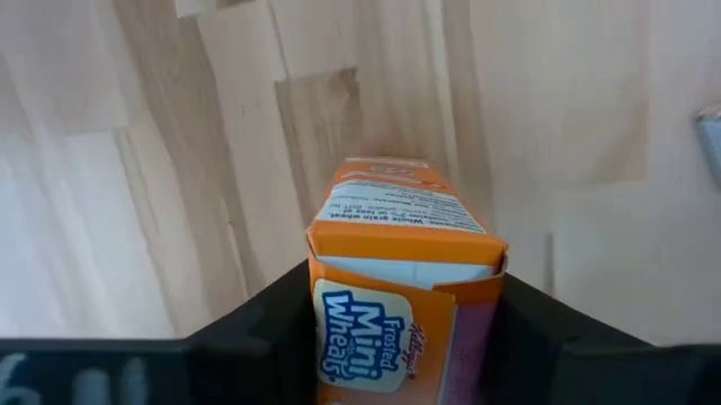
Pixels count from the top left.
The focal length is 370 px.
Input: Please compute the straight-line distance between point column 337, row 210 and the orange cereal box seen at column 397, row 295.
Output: 0.023 m
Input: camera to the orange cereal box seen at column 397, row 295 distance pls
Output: 0.071 m
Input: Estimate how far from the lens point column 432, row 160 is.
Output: 0.189 m
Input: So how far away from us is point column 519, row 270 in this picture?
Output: 0.197 m
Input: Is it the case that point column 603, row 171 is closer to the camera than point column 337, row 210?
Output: no
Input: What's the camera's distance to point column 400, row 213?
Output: 0.083 m
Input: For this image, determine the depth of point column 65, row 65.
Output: 0.201 m
